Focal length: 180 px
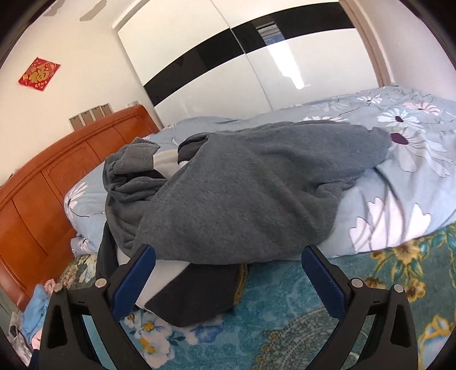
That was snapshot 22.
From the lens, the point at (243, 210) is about 8 inches away.
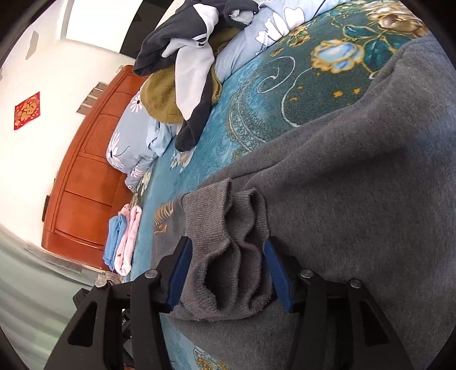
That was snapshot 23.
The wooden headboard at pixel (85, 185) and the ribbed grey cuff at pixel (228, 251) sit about 48 inches from each other.
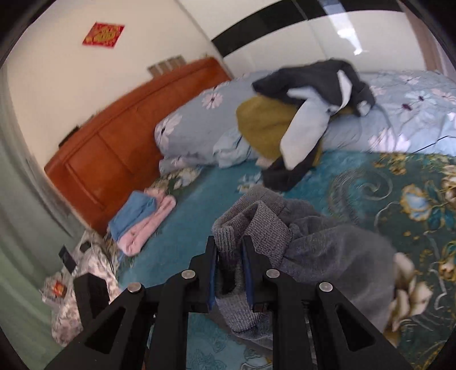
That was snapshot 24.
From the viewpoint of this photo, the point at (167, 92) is 43 inches away.
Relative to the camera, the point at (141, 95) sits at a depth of 39 inches.
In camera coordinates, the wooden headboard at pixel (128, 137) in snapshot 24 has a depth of 37 inches.
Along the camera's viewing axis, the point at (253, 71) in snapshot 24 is 60 inches out.
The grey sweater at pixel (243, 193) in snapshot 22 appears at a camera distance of 8 inches.
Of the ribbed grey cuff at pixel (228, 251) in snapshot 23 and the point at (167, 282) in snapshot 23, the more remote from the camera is the ribbed grey cuff at pixel (228, 251) in snapshot 23.
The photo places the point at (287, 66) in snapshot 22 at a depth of 43 inches.
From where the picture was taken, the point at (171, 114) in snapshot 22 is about 60 inches away.
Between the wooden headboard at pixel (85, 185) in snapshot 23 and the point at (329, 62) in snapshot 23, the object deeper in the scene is the wooden headboard at pixel (85, 185) in snapshot 23.
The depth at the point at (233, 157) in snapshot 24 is 25 inches.
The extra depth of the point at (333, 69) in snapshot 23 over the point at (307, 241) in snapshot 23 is 1 inch.
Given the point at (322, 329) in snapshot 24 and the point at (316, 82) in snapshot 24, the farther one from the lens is the point at (316, 82) in snapshot 24.
